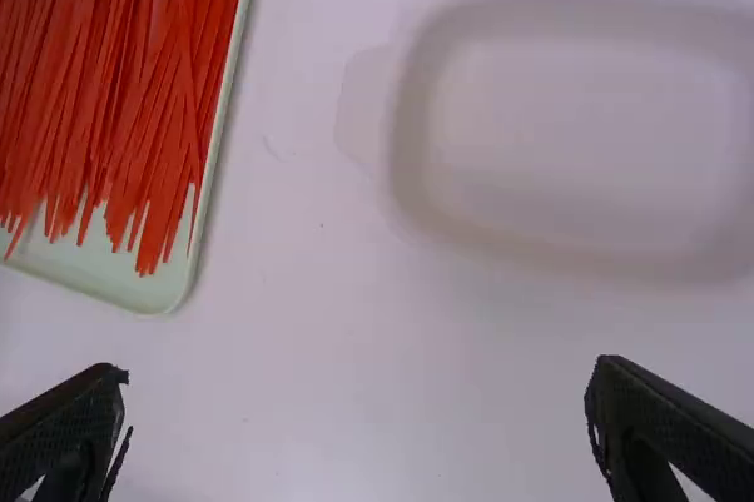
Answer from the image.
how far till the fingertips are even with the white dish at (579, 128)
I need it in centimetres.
It's 18.5 cm.
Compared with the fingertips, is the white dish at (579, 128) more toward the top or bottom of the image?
The white dish at (579, 128) is nearer the top of the image than the fingertips.
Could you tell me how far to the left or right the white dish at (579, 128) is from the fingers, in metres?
I'd say 0.119 m to the right.
